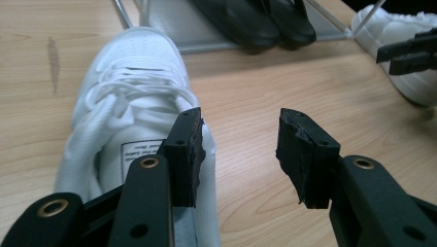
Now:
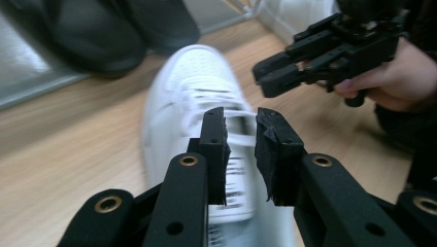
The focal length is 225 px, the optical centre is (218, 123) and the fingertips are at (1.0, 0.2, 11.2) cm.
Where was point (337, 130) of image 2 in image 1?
[431, 135]
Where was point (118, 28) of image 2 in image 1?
[263, 20]
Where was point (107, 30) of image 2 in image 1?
[256, 20]
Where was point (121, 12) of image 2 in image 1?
[266, 10]
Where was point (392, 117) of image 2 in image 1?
out of view
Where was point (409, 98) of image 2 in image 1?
out of view
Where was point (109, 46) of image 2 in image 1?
[256, 29]
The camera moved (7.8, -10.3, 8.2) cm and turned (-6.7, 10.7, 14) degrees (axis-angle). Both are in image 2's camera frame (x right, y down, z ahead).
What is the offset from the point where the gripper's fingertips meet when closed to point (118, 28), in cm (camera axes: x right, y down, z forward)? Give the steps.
Same point in image 1: (263, 20)
Lens distortion: small
Corrected for the turn = (263, 20) rotated by (6.7, -10.7, -14) degrees = (191, -16)
Parallax in x = 191 − 118 = 73 px
Pixels from centre = 191 − 218 = -27 px
Depth = (focal length × move right − pixels from centre × move ahead) ÷ parallax = (225 × 7.8 − (-27) × 8.2) ÷ 73 = (1755 − (-221.4)) ÷ 73 = 1976.4 ÷ 73 = 27.1 cm
Right of the camera ≈ -12.3 cm
Down from the camera ≈ -11.6 cm
From the fingertips = (right, down, depth) − fingertips = (-12.3, -11.6, 27.1) − (1.0, 0.2, 11.2) = (-13.3, -11.8, 15.9) cm
If I closed now, would that point be between the fingertips? no
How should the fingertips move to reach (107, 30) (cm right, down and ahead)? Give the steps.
Same point in image 1: (256, 20)
Lens distortion: small
Corrected for the turn = (256, 20) rotated by (6.7, -10.7, -14) degrees = (184, -15)
Parallax in x = 184 − 107 = 77 px
Pixels from centre = 184 − 218 = -34 px
Depth = (focal length × move right − pixels from centre × move ahead) ÷ parallax = (225 × 7.8 − (-34) × 8.2) ÷ 77 = (1755 − (-278.8)) ÷ 77 = 2033.8 ÷ 77 = 26.4 cm
Right of the camera ≈ -13.2 cm
Down from the camera ≈ -11.1 cm
From the fingertips = (right, down, depth) − fingertips = (-13.2, -11.1, 26.4) − (1.0, 0.2, 11.2) = (-14.2, -11.3, 15.2) cm
If I closed now, would that point be between the fingertips? no
